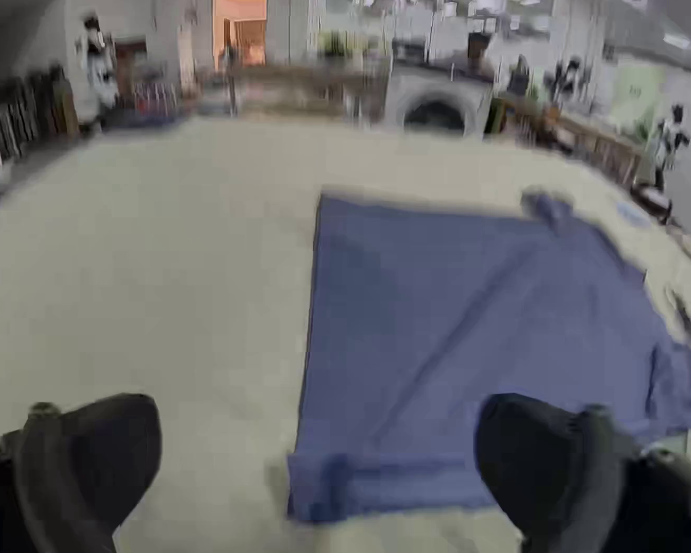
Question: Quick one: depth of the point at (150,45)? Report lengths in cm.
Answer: 366.1cm

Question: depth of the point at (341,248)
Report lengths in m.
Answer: 0.394m

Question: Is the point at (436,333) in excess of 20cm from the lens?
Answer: yep

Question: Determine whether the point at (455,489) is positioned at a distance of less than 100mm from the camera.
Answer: nope

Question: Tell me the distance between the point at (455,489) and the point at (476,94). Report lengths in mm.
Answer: 1701mm

